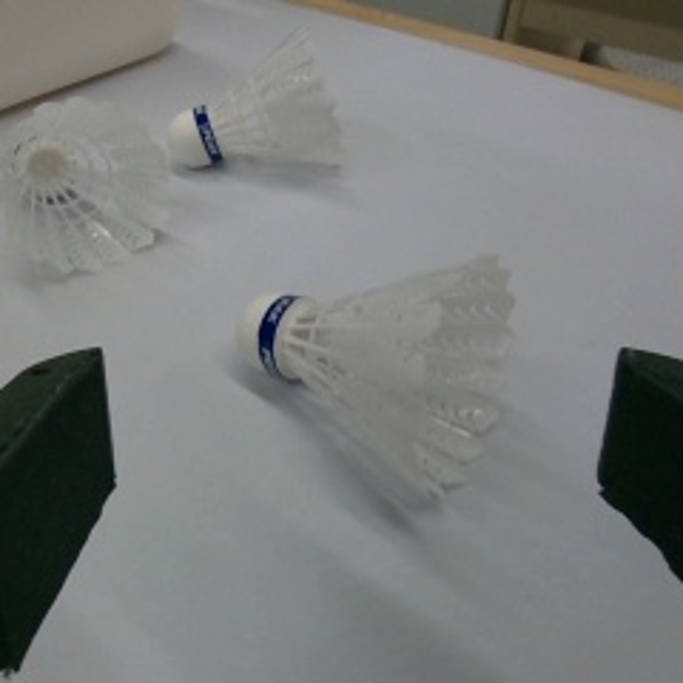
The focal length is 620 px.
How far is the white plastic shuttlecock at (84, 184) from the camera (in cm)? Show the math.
Physical size ≈ 6.4 cm
Endpoints: (1, 184), (163, 184)
Size in pixels = 163 − 1 = 162 px
Depth = focal length × physical size / size in pixels = 620 × 6.4 / 162 = 24.5 cm
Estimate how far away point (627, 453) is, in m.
0.092
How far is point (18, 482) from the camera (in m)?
0.071
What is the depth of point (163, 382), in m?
0.198
